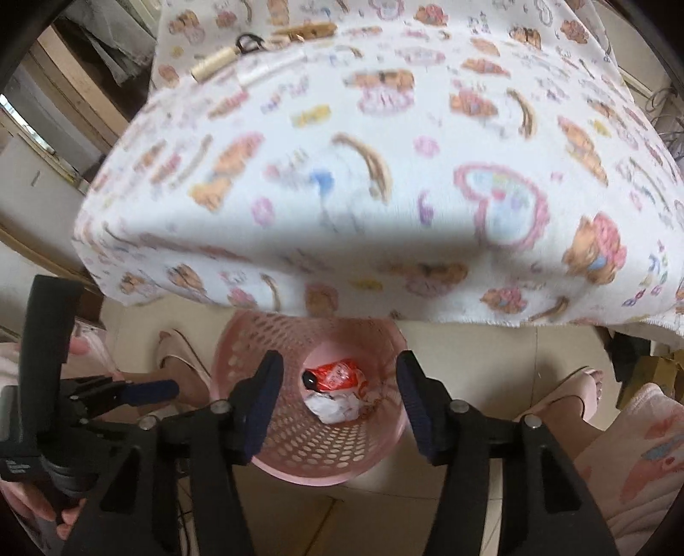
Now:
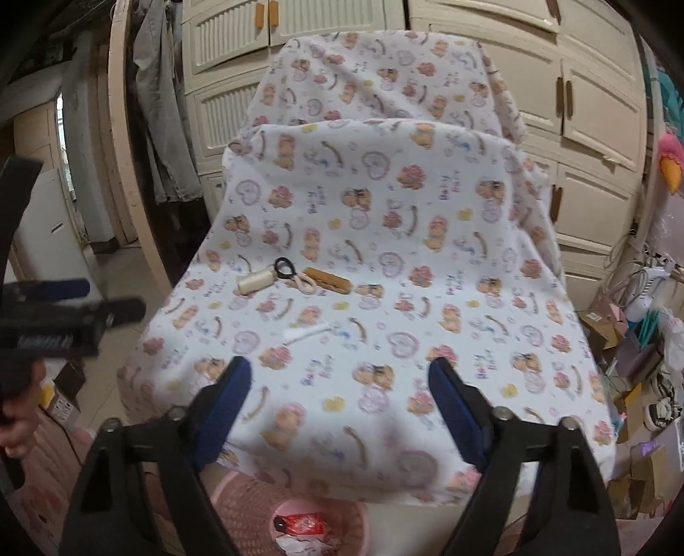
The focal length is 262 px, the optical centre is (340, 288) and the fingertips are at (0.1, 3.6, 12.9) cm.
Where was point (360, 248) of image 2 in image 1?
out of view
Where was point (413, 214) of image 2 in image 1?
out of view
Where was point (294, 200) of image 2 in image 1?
out of view
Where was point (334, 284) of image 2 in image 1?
[313, 31]
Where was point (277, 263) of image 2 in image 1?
[240, 41]
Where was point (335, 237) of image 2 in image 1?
out of view
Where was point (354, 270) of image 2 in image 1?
[339, 20]
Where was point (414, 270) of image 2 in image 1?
[419, 10]
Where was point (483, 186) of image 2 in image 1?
out of view
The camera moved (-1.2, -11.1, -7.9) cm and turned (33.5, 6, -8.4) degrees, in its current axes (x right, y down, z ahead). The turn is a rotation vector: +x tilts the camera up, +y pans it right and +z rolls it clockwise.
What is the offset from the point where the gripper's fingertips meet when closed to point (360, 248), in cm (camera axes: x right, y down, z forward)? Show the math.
Same point in image 1: out of view, so can't triangulate
Estimated depth ≈ 34.0 cm
Right of the camera ≈ 2.7 cm
Down from the camera ≈ -5.3 cm
From the fingertips = (right, down, depth) - fingertips = (2.7, -5.3, 34.0) - (0.1, 3.6, 12.9) = (2.6, -8.9, 21.1) cm
Between the fingers? no
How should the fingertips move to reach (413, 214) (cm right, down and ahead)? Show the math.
Same point in image 1: out of view, so can't triangulate
Estimated depth ≈ 30.0 cm
Right of the camera ≈ 8.9 cm
Down from the camera ≈ -8.9 cm
From the fingertips = (right, down, depth) - fingertips = (8.9, -8.9, 30.0) - (0.1, 3.6, 12.9) = (8.8, -12.5, 17.1) cm
Between the fingers? no
